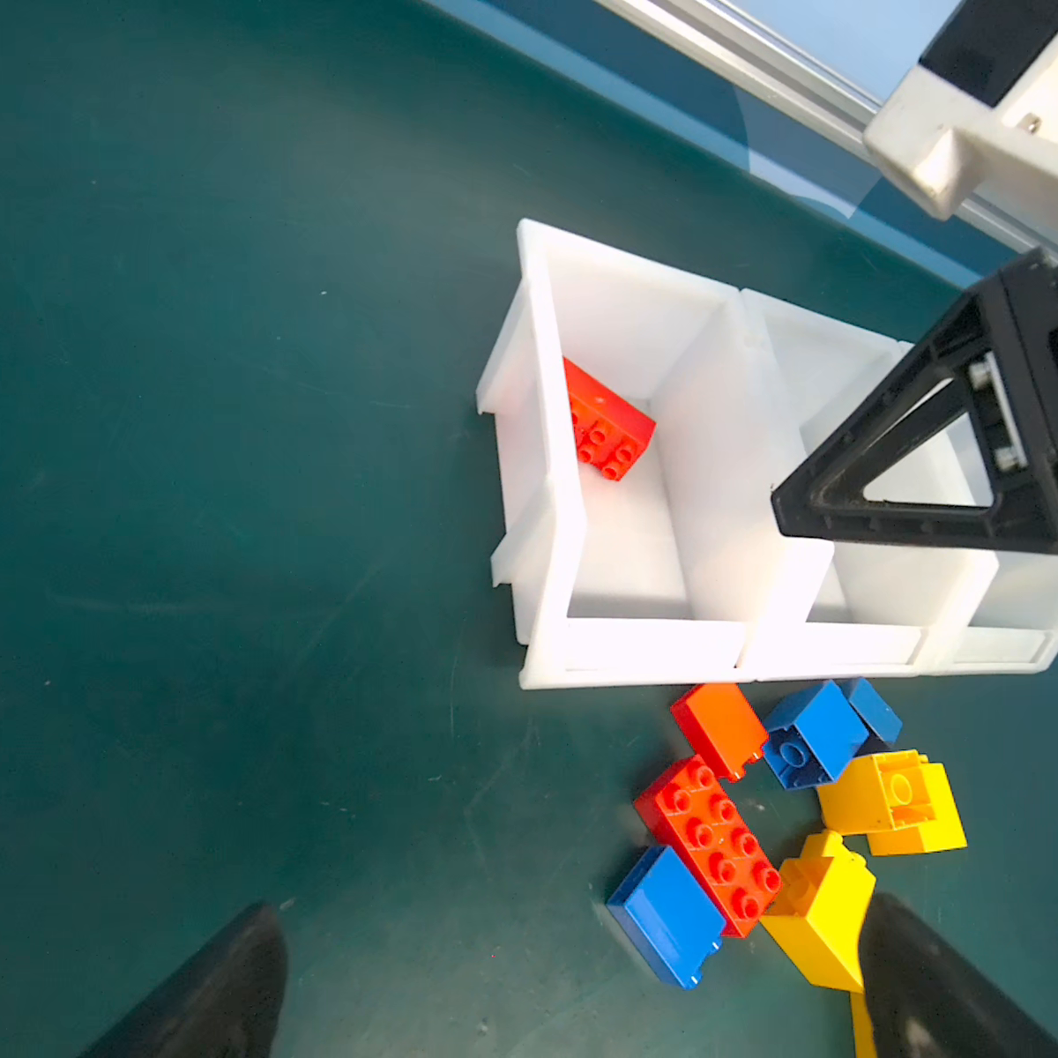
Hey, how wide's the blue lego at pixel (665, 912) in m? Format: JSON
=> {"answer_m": 0.034}
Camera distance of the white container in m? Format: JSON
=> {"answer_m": 0.306}
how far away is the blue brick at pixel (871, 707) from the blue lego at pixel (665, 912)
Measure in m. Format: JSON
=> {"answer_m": 0.144}
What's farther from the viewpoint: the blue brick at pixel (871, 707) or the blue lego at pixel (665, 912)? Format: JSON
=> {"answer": "blue brick"}
